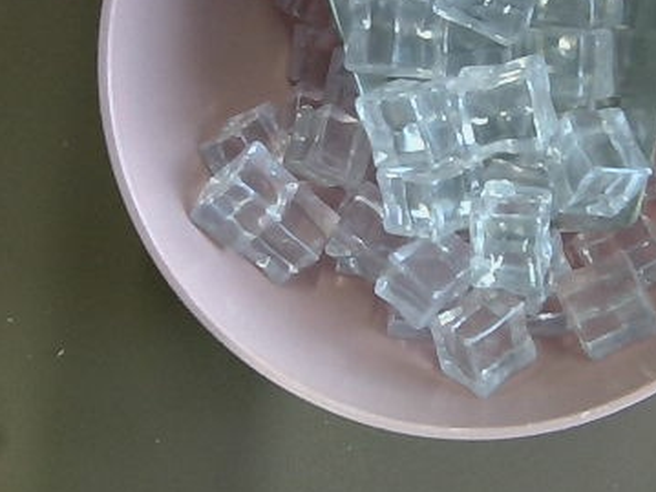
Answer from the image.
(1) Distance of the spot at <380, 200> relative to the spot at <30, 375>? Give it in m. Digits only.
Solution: 0.175
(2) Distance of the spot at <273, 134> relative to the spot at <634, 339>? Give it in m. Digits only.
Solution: 0.130
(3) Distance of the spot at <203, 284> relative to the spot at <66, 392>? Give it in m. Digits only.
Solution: 0.134
